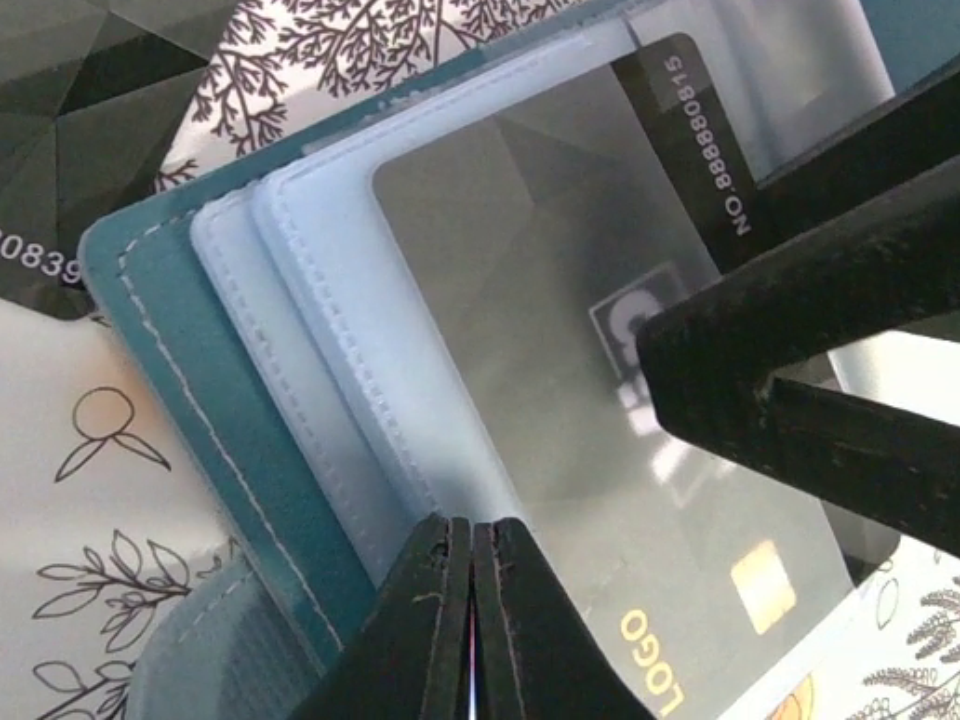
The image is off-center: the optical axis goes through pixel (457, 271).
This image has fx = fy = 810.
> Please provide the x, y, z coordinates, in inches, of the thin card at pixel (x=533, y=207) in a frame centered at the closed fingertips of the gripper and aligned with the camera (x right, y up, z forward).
(0.3, 1.7, 0.3)
